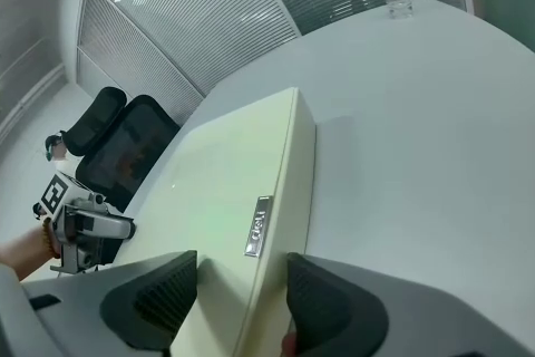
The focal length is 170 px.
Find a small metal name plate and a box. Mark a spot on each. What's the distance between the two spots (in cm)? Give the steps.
Small metal name plate: at (260, 227), depth ≈ 9.7 cm
Box: at (220, 218), depth ≈ 11.1 cm
Offset across the image ≈ 2.6 cm
Depth offset = 11.1 − 9.7 = 1.4 cm
Straight-line distance = √(offset across the image² + depth offset²) = √(2.6² + 1.4²) = 3.0 cm
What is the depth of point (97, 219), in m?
0.168
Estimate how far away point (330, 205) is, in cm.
13.2
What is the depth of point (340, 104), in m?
0.191
